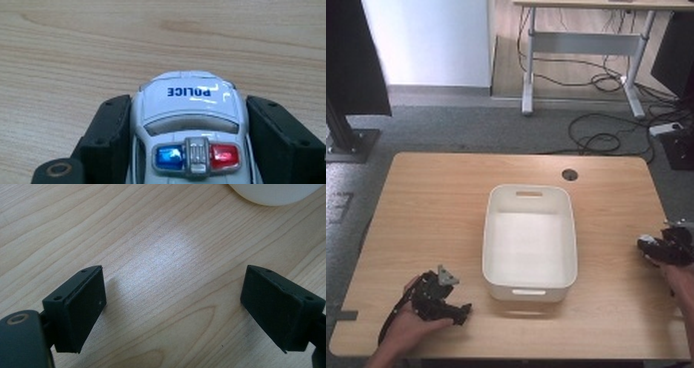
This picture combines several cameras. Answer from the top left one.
depth from camera for the white toy police car at pixel column 191, row 169
Give it in cm. -> 8 centimetres
how far is it the white toy police car at pixel column 191, row 169 to pixel column 245, row 3
Give it in cm. -> 12 centimetres
the depth at pixel column 245, row 3 in cm? -> 17 centimetres
Estimate how far from the lens pixel column 279, row 0 is. Give it in cm. -> 16 centimetres
Please tell me the depth of pixel column 68, row 87 as seen from the camera. Give it in cm. -> 15 centimetres
How far into the scene is pixel column 15, row 56, counting from the camera in cm? -> 17 centimetres
